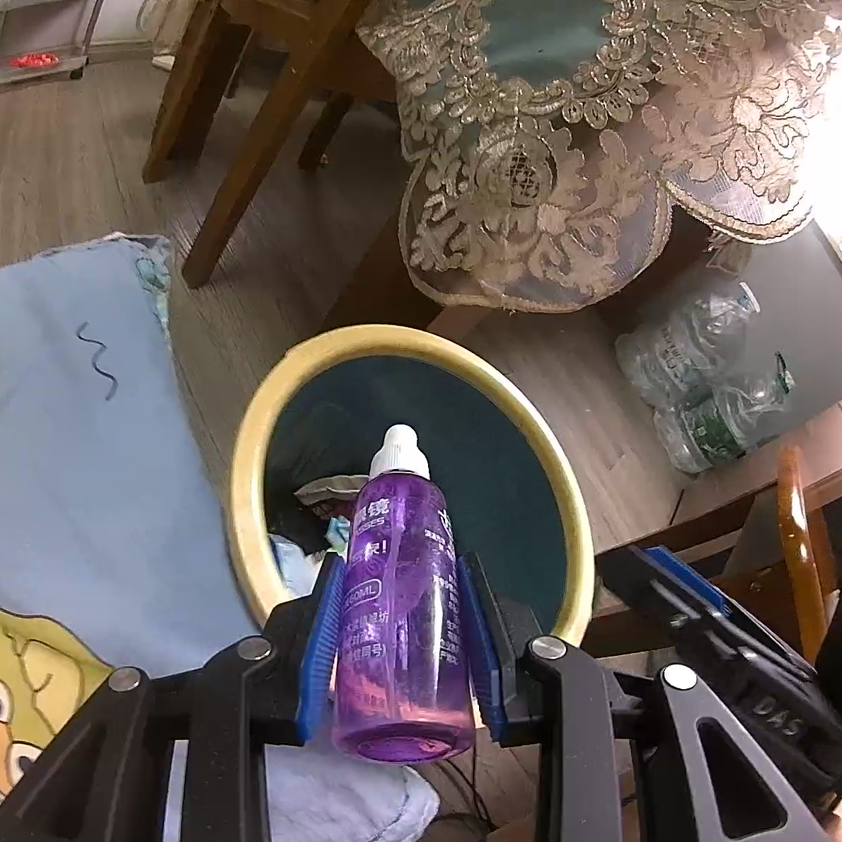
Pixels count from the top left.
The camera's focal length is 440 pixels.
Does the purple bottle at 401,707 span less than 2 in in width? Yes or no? Yes.
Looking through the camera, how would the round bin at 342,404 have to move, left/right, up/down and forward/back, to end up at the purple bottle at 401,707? 1.7 in to the right, 3.6 in down, 9.3 in back.
